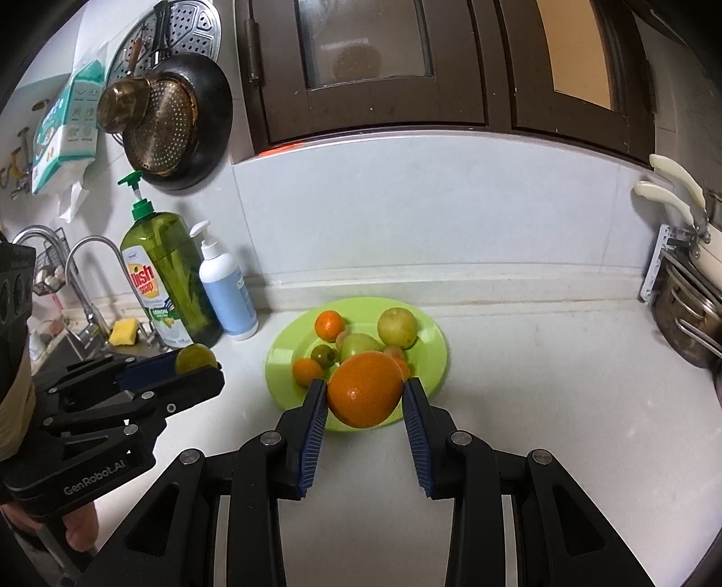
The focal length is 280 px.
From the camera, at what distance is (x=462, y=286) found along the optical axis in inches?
15.61

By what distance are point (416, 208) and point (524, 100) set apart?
0.260 meters

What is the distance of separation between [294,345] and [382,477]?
20.7 cm

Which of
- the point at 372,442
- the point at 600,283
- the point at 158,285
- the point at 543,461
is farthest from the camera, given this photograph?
the point at 600,283

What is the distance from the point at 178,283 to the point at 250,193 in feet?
0.539

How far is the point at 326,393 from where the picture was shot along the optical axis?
0.381 feet

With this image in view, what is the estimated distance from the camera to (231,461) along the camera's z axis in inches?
2.76

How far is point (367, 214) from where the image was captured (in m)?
0.364

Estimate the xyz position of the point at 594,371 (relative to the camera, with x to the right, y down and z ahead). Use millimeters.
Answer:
(299, 80, 264)

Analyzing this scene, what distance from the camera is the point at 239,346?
0.392 metres

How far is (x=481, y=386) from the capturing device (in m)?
0.287

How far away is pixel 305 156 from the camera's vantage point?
0.319 m

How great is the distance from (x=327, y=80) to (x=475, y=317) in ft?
1.406

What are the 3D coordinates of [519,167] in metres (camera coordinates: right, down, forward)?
(0.206, -0.190, 0.293)

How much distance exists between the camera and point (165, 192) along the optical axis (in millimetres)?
350

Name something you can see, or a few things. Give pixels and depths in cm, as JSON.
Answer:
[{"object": "wall", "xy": [244, 218], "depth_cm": 37.9}, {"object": "white-blue pump bottle", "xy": [228, 293], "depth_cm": 35.3}, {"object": "large orange", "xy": [364, 389], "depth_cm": 10.8}, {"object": "lime-green plate", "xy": [289, 350], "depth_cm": 35.2}, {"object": "green dish soap bottle", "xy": [169, 275], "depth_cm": 31.0}]

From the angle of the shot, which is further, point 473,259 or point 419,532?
point 473,259

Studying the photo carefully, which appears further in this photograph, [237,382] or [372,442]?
[237,382]
